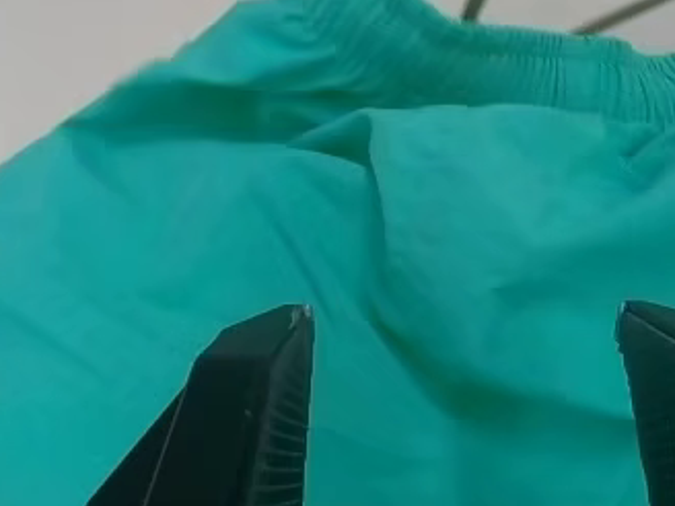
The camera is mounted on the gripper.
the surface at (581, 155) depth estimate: 19.0 centimeters.
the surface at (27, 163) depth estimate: 23.2 centimeters.
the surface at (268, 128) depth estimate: 21.4 centimeters.
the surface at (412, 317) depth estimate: 16.3 centimeters.
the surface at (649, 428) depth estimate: 9.0 centimeters.
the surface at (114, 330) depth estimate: 19.3 centimeters.
